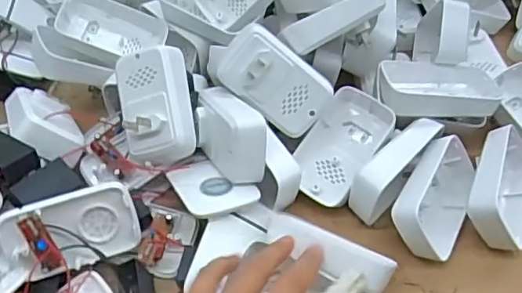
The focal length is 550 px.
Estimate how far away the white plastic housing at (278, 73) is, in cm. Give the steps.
Edge pixels: (228, 44), (317, 117)
True size ≈ 9.4 cm
Apparent size = √((317 - 228)² + (117 - 44)²) = 115 px
Depth = focal length × true size / apparent size = 550 × 9.4 / 115 = 45.0 cm
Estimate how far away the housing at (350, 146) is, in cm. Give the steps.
Edge pixels: (373, 97), (307, 196)
True size ≈ 10.1 cm
Apparent size = √((373 - 307)² + (196 - 97)²) = 119 px
Depth = focal length × true size / apparent size = 550 × 10.1 / 119 = 46.7 cm
